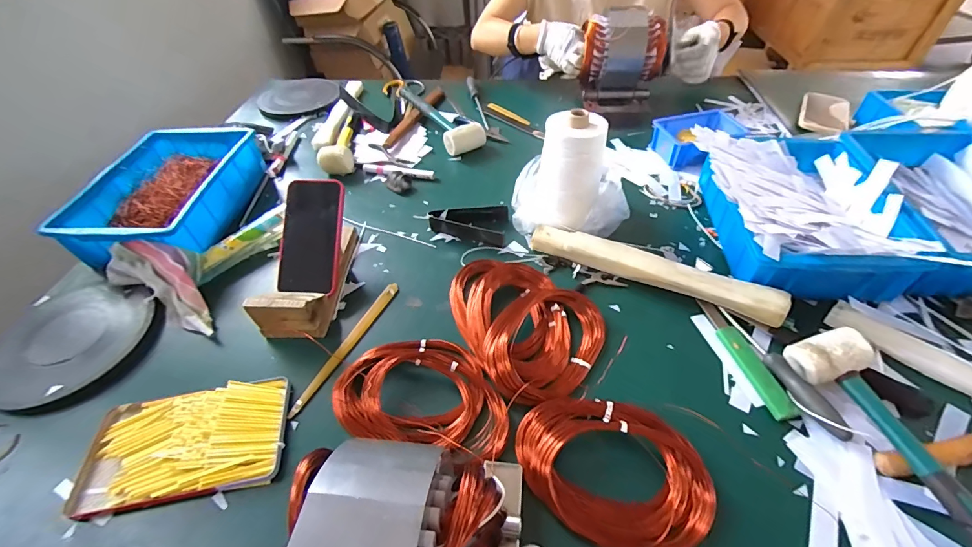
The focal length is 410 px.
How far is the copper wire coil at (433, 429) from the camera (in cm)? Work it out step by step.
Edges: (333, 387), (509, 420)
Physical span ~ 20.9 cm
Span in pixels = sqrt((509 - 333)**2 + (420 - 387)**2) = 179 px
Depth = focal length * physical span / span in pixels = 410 * 20.9 / 179 = 47.9 cm
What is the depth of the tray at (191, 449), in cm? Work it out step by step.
Edges: (64, 514), (287, 380)
Physical span ~ 28.0 cm
Span in pixels = sqrt((287 - 64)**2 + (514 - 380)**2) = 260 px
Depth = focal length * physical span / span in pixels = 410 * 28.0 / 260 = 44.2 cm
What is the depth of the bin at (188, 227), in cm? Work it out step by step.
Edges: (88, 266), (252, 130)
Physical span ~ 37.2 cm
Span in pixels = sqrt((252 - 88)**2 + (266 - 130)**2) = 213 px
Depth = focal length * physical span / span in pixels = 410 * 37.2 / 213 = 71.6 cm
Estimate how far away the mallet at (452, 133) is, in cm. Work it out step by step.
Edges: (399, 94), (486, 137)
Physical span ~ 21.1 cm
Span in pixels = sqrt((486 - 399)**2 + (137 - 94)**2) = 97 px
Depth = focal length * physical span / span in pixels = 410 * 21.1 / 97 = 89.2 cm
